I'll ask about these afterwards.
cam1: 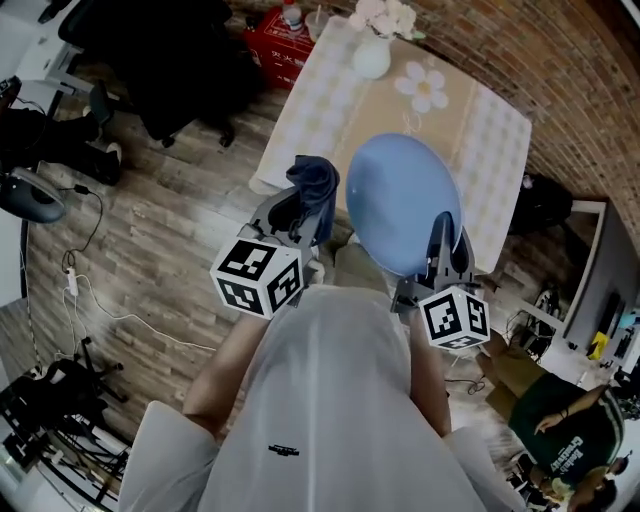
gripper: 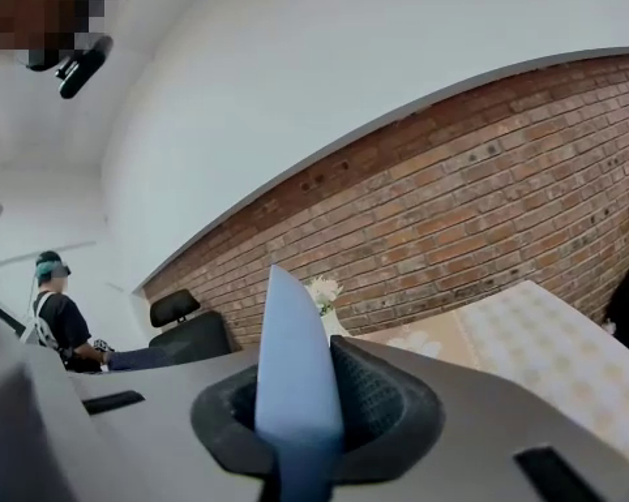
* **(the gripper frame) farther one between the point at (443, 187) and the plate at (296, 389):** the point at (443, 187)
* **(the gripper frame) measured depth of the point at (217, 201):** 35.4 inches
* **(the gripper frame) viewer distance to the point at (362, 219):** 30.9 inches
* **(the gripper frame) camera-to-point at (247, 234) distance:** 41.3 inches
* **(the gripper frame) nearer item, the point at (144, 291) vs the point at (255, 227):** the point at (255, 227)
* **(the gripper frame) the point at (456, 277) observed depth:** 26.7 inches
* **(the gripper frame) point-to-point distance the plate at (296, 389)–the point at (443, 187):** 31.4 inches
